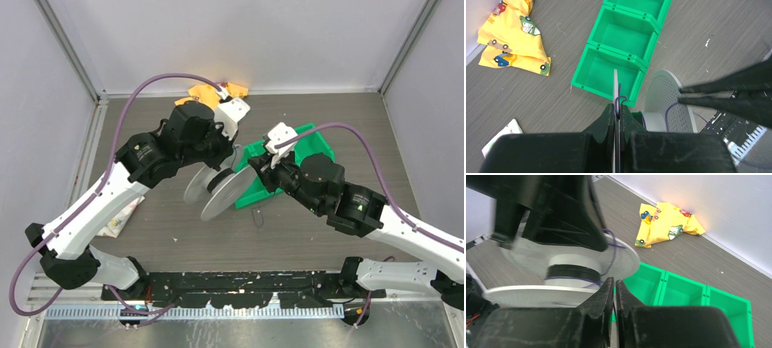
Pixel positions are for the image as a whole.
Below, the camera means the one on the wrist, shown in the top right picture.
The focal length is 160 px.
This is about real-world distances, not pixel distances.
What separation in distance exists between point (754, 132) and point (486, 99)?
826 mm

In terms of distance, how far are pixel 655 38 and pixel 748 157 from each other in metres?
0.426

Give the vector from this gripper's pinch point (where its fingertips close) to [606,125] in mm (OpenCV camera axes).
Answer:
(-4, 4, -61)

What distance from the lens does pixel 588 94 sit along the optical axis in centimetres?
48.6

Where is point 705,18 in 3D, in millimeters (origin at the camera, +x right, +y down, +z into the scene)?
(275, -220, 488)

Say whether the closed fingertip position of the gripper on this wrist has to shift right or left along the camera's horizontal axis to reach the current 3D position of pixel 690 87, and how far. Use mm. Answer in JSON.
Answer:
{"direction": "right", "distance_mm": 59}

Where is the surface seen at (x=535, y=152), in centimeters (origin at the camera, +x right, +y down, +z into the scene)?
(-1.7, 1.3, 3.1)

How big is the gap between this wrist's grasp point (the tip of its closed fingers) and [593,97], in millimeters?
343

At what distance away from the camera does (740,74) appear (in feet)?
0.322

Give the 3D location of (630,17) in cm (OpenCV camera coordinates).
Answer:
(3.2, -19.5, 43.1)

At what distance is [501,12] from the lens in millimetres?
502

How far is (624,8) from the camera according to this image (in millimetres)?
426

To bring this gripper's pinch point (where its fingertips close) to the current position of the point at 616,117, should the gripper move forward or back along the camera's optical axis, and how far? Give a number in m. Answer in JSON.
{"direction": "back", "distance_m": 0.043}

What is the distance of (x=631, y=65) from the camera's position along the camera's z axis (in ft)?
1.427

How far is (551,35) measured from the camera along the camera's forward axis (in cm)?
51.8

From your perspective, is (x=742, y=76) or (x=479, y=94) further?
(x=479, y=94)

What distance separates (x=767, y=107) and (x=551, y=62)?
528 millimetres

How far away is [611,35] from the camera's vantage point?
1.641 ft

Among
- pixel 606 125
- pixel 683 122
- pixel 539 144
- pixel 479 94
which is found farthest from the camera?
pixel 479 94

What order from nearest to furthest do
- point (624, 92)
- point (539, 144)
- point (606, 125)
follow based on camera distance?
1. point (539, 144)
2. point (606, 125)
3. point (624, 92)

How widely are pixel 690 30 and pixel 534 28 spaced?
0.501 m

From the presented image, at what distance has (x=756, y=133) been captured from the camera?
43.5 centimetres

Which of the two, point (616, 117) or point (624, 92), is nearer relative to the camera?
point (616, 117)

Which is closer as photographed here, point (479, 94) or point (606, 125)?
point (606, 125)

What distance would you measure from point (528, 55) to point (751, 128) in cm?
68.5

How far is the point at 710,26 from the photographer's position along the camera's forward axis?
1.587 feet

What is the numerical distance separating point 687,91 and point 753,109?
1.73 inches
